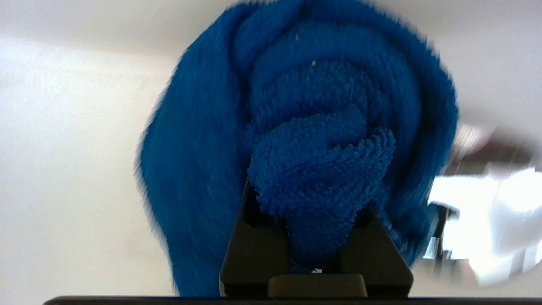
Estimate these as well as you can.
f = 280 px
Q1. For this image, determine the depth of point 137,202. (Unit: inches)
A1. 6.7 in

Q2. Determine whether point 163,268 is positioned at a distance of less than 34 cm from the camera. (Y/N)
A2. Y

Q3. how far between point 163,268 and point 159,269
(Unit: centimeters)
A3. 0.2 cm

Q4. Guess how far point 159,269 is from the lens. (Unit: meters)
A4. 0.170 m

